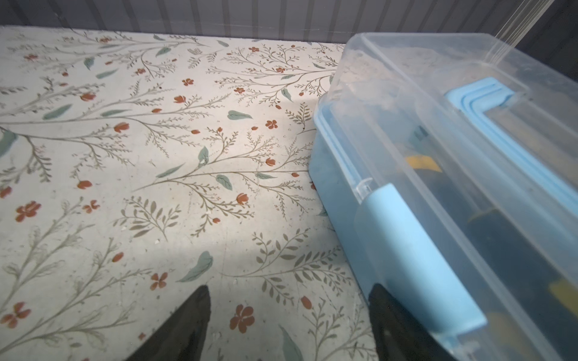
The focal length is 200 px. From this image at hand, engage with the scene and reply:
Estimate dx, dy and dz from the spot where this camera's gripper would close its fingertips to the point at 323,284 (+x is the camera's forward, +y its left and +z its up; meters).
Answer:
(0.070, -0.028, -0.027)

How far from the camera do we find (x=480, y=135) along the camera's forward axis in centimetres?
8.8

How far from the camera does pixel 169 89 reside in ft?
0.92

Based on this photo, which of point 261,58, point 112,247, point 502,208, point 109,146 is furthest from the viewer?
point 261,58

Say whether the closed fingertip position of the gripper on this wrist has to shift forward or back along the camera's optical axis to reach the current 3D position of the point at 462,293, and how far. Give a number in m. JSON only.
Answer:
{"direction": "back", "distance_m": 0.029}

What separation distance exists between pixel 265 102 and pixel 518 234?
273 mm

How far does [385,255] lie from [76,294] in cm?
20.3

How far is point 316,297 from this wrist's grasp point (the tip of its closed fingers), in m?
0.08

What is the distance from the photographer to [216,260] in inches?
6.48

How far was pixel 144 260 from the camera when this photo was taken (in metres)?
0.16

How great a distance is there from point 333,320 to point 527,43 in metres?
0.79

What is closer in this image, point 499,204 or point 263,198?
point 499,204

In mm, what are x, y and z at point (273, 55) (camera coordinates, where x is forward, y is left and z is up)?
(369, 29, 213)

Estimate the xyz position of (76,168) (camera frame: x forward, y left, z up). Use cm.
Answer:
(19.5, 20.6, 1.1)

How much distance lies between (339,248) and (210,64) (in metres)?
0.32

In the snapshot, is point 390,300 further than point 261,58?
No

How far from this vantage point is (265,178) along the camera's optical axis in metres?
0.22

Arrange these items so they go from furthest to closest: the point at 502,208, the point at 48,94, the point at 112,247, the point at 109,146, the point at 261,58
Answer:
the point at 261,58
the point at 48,94
the point at 109,146
the point at 112,247
the point at 502,208

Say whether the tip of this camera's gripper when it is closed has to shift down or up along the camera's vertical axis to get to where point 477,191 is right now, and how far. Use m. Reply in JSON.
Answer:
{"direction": "up", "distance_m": 0.046}

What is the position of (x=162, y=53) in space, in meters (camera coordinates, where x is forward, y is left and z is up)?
(0.328, 0.206, 0.193)

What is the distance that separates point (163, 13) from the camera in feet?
1.25

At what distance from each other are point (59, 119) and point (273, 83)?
0.858 feet

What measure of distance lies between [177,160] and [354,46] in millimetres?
191

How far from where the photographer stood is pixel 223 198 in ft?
0.64

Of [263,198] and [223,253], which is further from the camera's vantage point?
[263,198]

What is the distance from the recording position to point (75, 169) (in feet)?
0.64

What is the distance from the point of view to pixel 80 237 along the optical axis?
162 millimetres
